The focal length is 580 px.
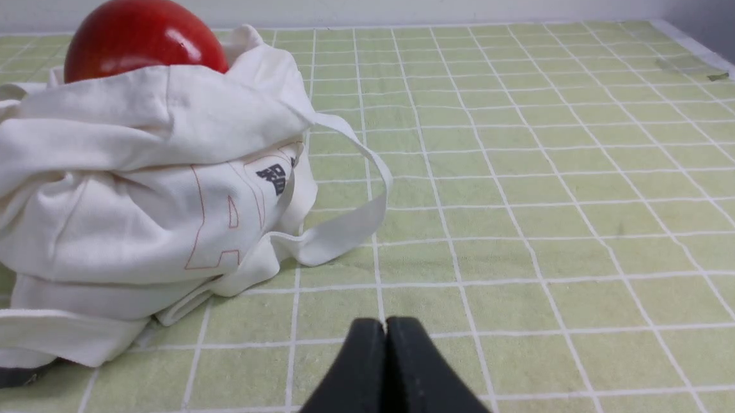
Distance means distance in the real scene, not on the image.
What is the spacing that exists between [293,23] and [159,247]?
0.480m

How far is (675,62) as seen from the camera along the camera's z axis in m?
0.596

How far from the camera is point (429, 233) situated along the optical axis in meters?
0.353

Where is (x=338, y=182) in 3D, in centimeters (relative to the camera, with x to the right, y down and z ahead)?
(-2.0, -1.7, 39.7)

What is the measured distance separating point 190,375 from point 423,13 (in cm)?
52.8

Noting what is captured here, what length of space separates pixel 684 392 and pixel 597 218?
0.298 meters

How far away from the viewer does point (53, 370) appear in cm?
26.0

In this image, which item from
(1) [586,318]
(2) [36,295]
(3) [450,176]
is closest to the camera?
(2) [36,295]

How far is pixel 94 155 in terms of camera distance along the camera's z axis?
0.226m

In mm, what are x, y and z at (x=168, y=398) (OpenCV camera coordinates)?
(-86, 84, 251)

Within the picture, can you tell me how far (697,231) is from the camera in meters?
0.363

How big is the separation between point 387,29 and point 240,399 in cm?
49.7

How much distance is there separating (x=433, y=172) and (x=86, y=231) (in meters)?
0.244

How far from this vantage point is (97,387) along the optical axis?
0.254 metres

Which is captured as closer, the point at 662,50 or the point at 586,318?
the point at 586,318

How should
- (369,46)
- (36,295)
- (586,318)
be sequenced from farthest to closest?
(369,46) > (586,318) > (36,295)

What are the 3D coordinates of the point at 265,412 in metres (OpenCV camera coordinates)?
(-0.044, 0.088, 0.248)

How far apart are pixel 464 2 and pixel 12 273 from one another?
1.777ft

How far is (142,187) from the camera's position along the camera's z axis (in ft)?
0.791

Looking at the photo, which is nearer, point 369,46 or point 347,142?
point 347,142

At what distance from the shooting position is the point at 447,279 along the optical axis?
0.319 metres

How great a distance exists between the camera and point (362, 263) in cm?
32.7

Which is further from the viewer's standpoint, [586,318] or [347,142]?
[347,142]
